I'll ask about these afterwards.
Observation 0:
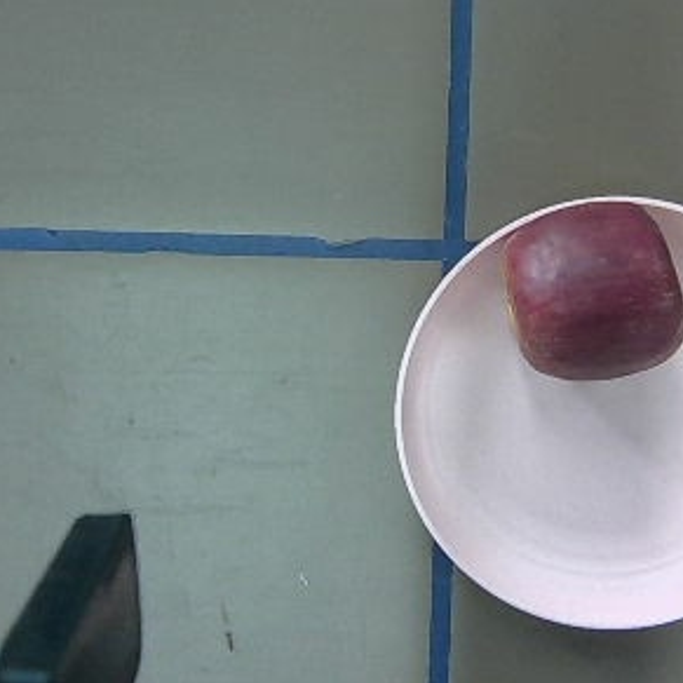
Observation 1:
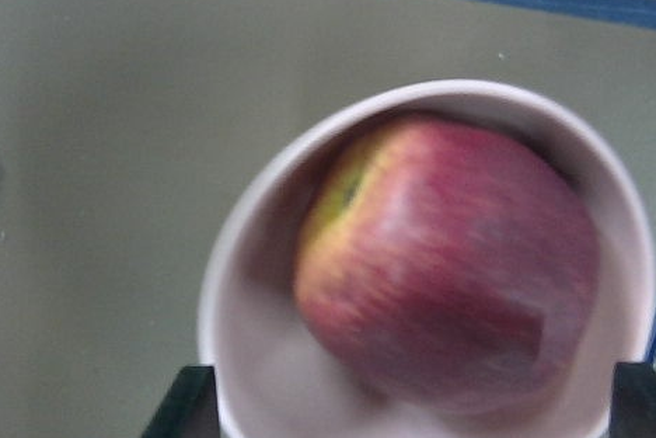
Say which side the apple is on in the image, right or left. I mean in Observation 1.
right
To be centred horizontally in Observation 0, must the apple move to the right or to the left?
left
